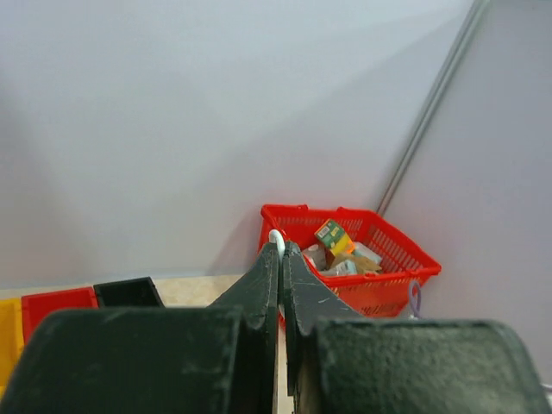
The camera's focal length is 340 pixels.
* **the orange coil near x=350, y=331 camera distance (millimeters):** not visible
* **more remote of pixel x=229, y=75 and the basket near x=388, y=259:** basket near x=388, y=259
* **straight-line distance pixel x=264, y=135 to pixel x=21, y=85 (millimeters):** 486
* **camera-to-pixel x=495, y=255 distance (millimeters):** 865
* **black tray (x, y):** x=129, y=293
